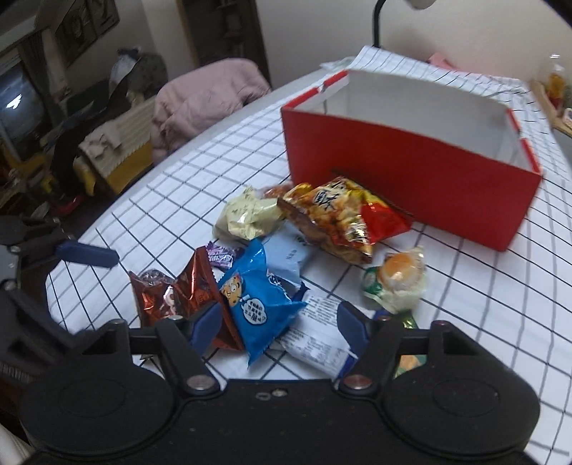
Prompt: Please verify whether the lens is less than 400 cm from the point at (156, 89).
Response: Yes

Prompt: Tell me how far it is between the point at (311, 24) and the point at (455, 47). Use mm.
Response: approx 641 mm

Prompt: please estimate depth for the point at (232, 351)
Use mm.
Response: Somewhere near 211 mm.

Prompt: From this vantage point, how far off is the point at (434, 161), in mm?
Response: 204 mm or so.

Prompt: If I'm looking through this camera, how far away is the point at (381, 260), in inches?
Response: Roughly 9.8 in.

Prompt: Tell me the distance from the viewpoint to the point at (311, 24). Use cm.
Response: Depth: 90.9 cm.

